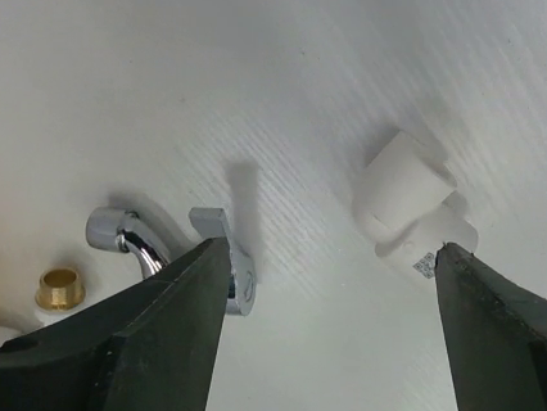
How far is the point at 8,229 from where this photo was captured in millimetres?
292

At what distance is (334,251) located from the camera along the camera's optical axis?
0.831 feet

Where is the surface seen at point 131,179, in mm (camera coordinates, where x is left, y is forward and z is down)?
(71, 260, -13)

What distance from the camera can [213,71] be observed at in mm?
225

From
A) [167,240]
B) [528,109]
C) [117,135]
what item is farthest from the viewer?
[167,240]

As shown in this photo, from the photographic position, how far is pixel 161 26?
0.725 feet

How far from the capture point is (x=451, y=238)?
0.677 feet

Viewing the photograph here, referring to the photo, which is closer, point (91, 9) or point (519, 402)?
point (519, 402)

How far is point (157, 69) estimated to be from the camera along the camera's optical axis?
0.756 feet

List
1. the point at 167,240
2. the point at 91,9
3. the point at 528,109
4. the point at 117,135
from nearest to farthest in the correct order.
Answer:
the point at 528,109, the point at 91,9, the point at 117,135, the point at 167,240

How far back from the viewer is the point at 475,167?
218mm

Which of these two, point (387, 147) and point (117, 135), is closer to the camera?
point (387, 147)

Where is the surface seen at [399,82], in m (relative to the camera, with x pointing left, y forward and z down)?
(-0.054, 0.209, -0.052)

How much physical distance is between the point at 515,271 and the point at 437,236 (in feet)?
0.21

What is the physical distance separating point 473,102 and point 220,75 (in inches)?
4.38

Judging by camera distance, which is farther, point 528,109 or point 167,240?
point 167,240

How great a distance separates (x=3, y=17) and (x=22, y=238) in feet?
0.39

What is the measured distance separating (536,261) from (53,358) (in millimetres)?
225

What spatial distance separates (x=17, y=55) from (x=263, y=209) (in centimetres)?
13.5

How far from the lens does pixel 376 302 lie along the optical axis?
26.2 centimetres

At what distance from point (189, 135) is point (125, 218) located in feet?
0.18

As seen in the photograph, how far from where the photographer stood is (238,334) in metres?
0.29

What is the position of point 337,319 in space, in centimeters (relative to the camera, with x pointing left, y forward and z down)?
(-3.5, 27.2, 6.2)
